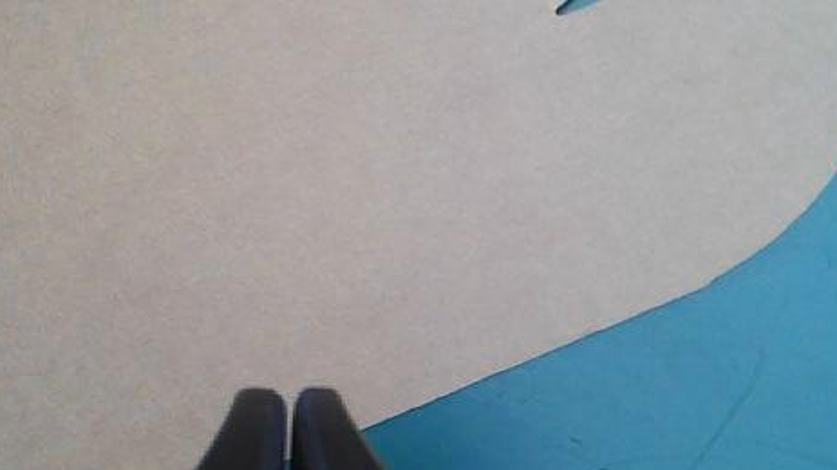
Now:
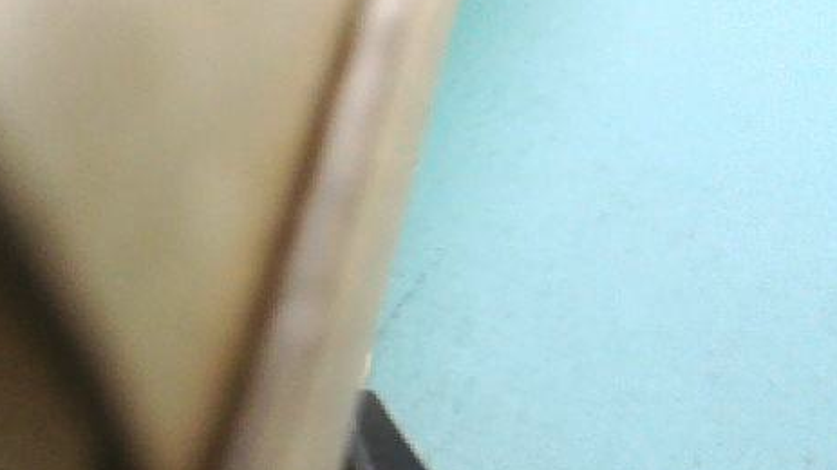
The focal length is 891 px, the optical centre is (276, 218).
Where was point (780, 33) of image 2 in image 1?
out of view
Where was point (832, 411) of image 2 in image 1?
out of view
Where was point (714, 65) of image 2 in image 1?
out of view
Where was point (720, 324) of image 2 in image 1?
out of view
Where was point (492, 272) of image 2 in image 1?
out of view
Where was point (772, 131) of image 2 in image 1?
out of view
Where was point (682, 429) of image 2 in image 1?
out of view
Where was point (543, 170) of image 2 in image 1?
out of view
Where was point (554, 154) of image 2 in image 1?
out of view
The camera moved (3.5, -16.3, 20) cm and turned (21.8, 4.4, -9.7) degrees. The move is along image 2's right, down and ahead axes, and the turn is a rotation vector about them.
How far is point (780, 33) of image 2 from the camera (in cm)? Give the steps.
In image 1: out of view, so can't triangulate
Estimated depth ~ 29.9 cm
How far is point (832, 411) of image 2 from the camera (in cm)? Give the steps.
In image 1: out of view, so can't triangulate
Estimated depth ~ 22.7 cm
